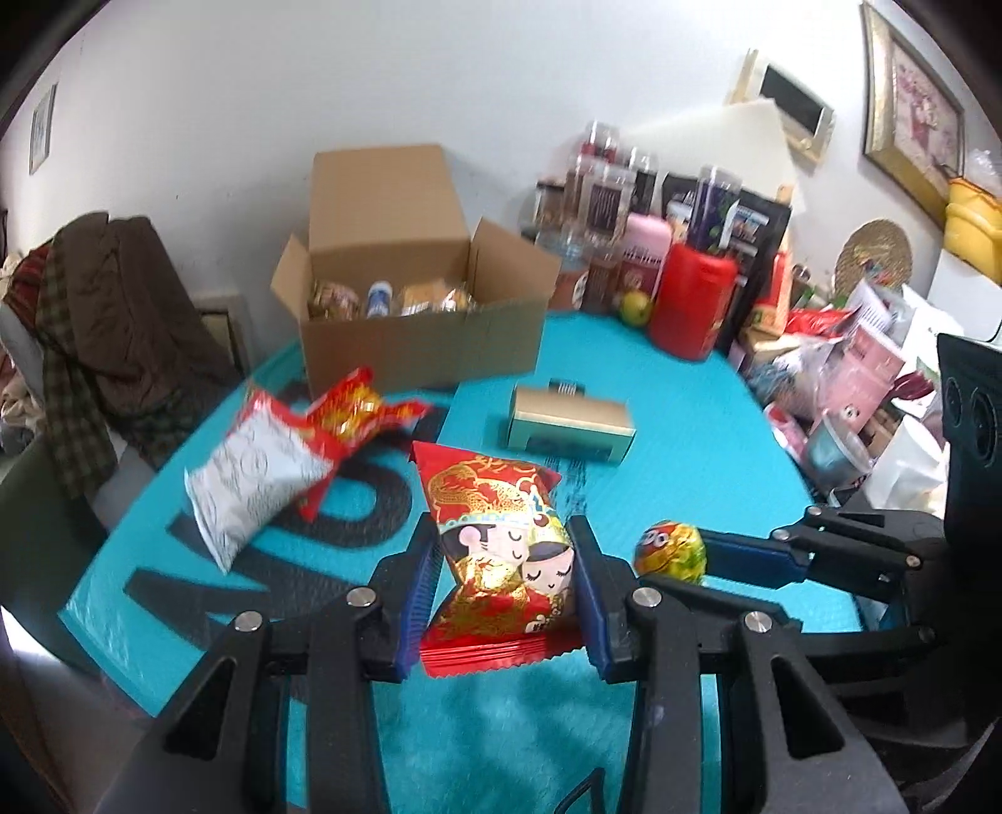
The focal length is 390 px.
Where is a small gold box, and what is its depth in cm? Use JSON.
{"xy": [570, 426], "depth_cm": 29.3}
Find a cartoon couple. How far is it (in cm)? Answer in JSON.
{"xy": [498, 551], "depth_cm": 9.3}
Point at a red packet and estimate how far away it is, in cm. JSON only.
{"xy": [361, 411], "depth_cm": 28.4}
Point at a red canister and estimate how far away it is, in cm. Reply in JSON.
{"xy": [689, 298], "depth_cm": 43.7}
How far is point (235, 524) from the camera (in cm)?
19.3
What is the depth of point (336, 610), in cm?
7.2
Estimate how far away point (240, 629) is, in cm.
6.1
